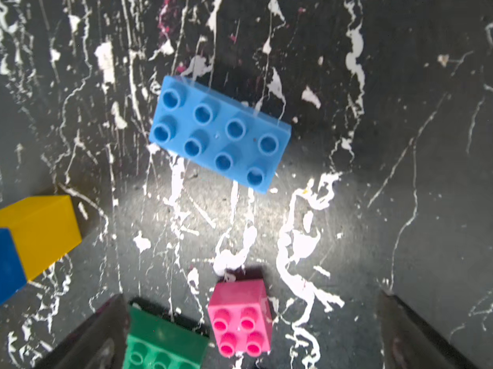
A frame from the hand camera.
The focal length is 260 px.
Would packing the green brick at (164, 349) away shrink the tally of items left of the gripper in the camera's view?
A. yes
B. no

A

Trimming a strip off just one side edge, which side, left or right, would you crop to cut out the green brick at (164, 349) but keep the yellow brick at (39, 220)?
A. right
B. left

A

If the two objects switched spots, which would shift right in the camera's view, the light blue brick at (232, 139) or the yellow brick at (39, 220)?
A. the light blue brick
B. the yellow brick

B

